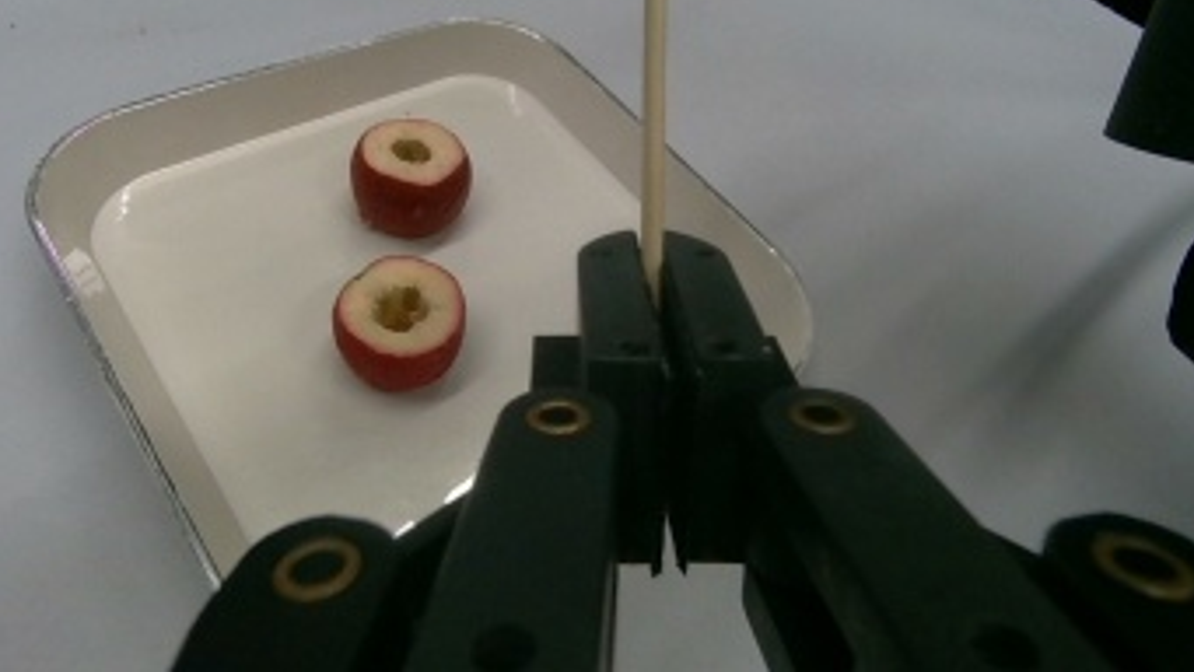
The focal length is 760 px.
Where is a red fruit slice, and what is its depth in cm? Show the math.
Location: (400, 306)
Edges: (399, 257), (399, 390)
Span in pixels = 390 − 257 = 133 px
Physical span ≈ 3.0 cm
Depth = focal length × physical span / span in pixels = 760 × 3.0 / 133 = 17.1 cm
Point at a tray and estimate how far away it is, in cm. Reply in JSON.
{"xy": [204, 239], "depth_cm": 18.9}
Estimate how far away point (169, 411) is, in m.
0.16
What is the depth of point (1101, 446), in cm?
21.1
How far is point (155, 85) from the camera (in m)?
0.22
